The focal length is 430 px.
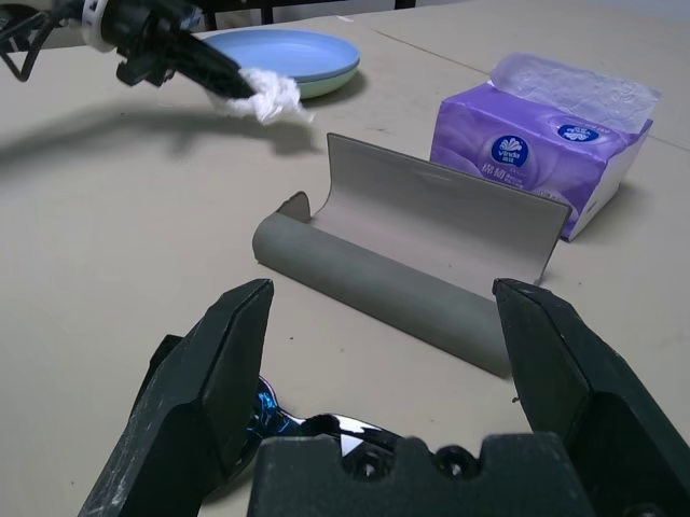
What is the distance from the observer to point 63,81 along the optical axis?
472mm

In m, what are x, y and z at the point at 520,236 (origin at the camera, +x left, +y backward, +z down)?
(-0.105, -0.250, -0.013)

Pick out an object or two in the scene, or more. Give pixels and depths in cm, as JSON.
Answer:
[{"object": "pale green plate", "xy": [336, 81], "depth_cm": 45.0}]

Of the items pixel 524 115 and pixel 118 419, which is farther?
pixel 524 115

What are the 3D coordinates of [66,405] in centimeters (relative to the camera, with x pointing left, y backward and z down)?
(11.8, -18.1, 6.3)

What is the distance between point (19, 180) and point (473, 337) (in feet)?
1.110

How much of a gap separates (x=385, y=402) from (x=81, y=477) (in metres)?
0.123

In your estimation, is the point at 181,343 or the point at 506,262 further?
the point at 506,262

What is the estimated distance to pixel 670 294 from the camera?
0.253m

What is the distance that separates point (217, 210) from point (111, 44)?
16.3 cm

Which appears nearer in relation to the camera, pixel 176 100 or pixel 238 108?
pixel 238 108

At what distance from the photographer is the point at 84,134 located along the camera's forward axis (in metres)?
0.379

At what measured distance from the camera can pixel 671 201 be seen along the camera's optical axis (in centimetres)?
33.4

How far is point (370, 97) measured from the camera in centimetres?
47.9

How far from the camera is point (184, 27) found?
33.5 cm

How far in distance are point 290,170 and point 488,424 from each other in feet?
0.788

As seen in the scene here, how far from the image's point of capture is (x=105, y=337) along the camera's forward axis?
210 millimetres

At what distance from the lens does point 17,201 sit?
0.295 metres
